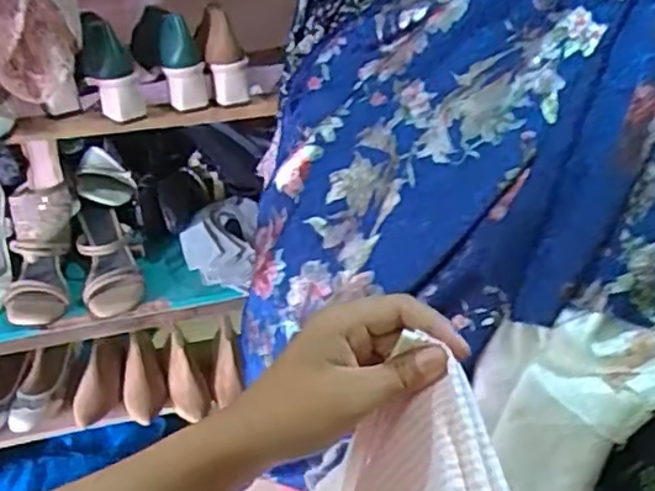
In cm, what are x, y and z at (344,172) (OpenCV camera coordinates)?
(1.9, -7.9, 78.5)

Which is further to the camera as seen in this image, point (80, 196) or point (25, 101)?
point (80, 196)

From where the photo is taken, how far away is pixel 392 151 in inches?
29.95

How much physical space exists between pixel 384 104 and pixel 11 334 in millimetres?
632

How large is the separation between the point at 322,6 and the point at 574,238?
521 mm

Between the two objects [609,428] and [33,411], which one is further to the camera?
[33,411]

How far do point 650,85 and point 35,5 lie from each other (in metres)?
0.703

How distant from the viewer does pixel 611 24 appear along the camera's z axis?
2.365 feet

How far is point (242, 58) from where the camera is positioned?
1054 millimetres

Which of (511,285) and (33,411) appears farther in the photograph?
(33,411)

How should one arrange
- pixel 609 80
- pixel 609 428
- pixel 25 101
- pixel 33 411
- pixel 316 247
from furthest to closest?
pixel 33 411 > pixel 25 101 > pixel 316 247 > pixel 609 80 > pixel 609 428

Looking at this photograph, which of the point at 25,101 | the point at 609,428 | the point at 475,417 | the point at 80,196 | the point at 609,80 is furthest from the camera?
the point at 80,196

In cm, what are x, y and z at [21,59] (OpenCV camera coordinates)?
(-39.1, -23.7, 92.2)

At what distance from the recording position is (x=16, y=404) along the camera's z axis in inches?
53.47

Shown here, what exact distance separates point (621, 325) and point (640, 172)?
0.141m

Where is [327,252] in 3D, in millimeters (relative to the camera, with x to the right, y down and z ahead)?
(0, 7, 771)

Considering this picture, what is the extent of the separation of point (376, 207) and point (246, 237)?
41.0 centimetres

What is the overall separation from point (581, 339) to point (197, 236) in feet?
2.098

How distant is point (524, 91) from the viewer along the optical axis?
710 millimetres

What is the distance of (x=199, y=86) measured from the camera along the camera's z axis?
1048mm

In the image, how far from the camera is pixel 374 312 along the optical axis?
36.1cm

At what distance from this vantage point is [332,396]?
1.137ft

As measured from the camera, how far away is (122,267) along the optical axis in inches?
43.84
